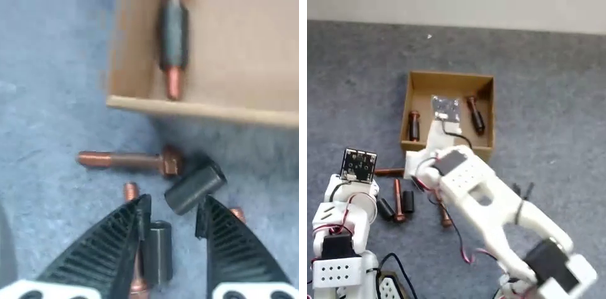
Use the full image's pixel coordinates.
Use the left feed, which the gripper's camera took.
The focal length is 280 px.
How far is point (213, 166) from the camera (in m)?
0.162
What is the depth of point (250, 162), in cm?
16.4
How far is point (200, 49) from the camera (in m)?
0.170
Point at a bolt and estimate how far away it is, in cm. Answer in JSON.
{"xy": [128, 160], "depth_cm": 17.9}
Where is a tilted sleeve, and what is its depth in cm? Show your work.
Location: (196, 185)
Edges: (169, 205), (220, 168)
Size in the image = sqrt((220 - 169)^2 + (205 - 168)^2) = 63 px
Actual size: about 3.7 cm
Depth = focal length * actual size / size in the image = 280 * 3.7 / 63 = 16.4 cm
